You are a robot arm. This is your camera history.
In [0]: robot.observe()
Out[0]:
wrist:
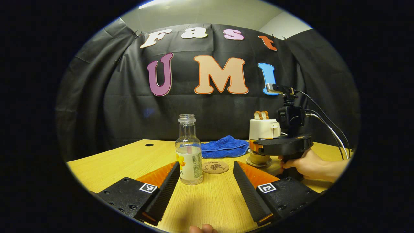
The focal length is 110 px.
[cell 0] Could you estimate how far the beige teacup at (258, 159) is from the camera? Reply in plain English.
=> The beige teacup at (258, 159) is at a depth of 0.278 metres.
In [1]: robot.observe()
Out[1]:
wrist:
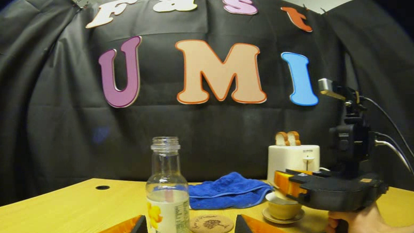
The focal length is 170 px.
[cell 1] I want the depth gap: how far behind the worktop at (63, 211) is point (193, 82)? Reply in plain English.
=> Relative to the worktop at (63, 211), point (193, 82) is further back by 0.399 metres.
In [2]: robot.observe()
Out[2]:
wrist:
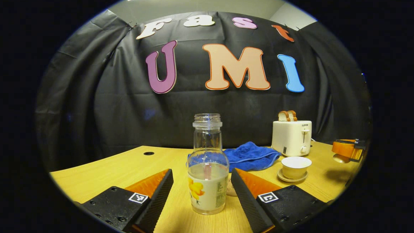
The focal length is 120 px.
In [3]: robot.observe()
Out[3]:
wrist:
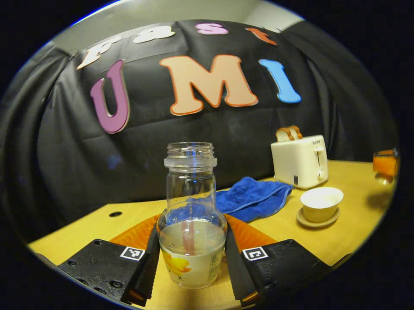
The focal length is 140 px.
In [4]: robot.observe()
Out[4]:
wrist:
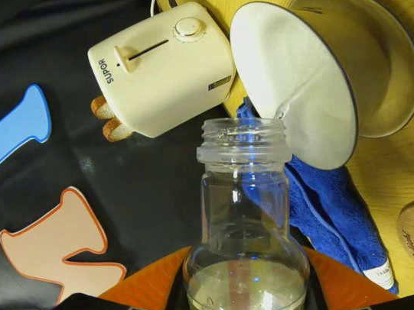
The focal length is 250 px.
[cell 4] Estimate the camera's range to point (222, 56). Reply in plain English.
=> Point (222, 56) lies at roughly 0.251 metres from the camera.
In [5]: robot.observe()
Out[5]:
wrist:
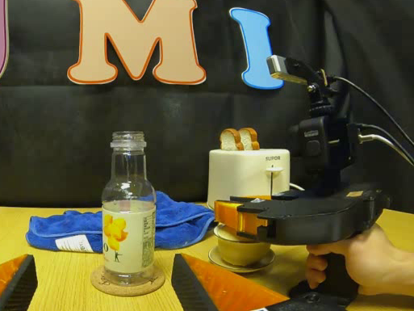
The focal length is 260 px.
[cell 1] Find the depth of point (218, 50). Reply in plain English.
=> The distance between the lens and point (218, 50) is 0.691 metres.
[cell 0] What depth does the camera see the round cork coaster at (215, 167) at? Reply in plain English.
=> From the lens, the round cork coaster at (215, 167) is about 0.315 metres away.
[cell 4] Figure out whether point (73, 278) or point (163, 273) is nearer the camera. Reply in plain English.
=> Measured from the camera, the closer of point (163, 273) and point (73, 278) is point (163, 273).
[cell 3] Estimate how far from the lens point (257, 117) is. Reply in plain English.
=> The depth of point (257, 117) is 0.530 metres.
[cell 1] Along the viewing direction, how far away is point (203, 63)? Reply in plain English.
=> Relative to the camera, point (203, 63) sits at a depth of 0.670 metres.
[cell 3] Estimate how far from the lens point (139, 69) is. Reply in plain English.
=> Point (139, 69) has a depth from the camera of 0.444 metres.
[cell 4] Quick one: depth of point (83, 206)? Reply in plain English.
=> In camera coordinates, point (83, 206) has a depth of 0.422 metres.
